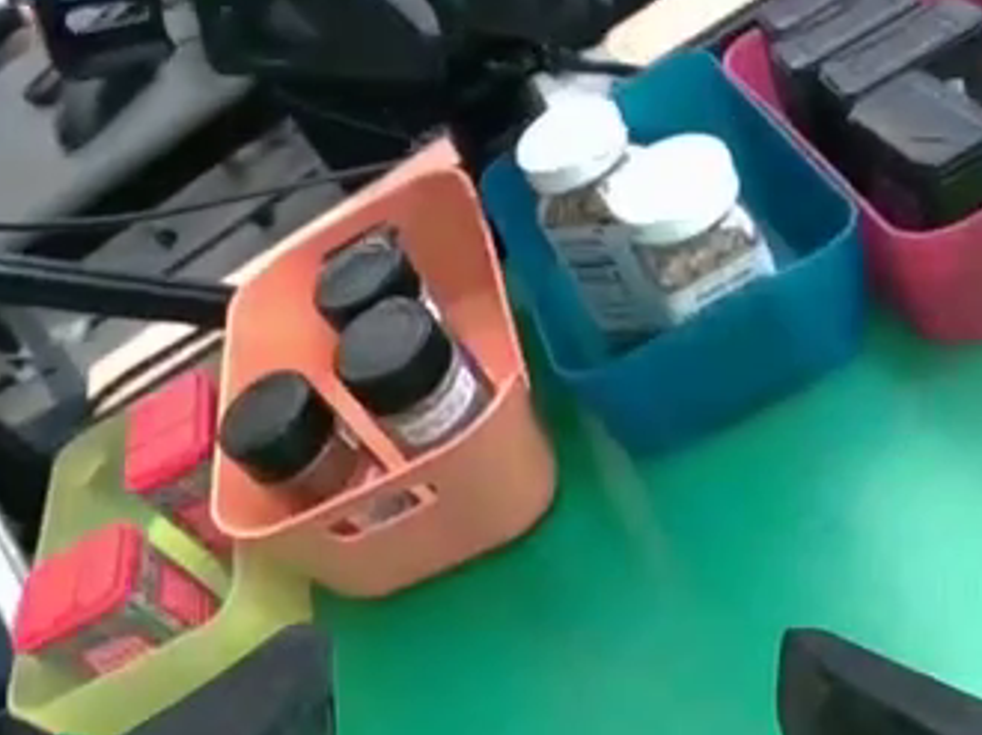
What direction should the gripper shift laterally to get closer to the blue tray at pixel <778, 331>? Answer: right
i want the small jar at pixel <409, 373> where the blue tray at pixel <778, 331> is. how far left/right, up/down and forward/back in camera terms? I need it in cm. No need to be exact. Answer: right 14 cm, up 2 cm and forward 1 cm
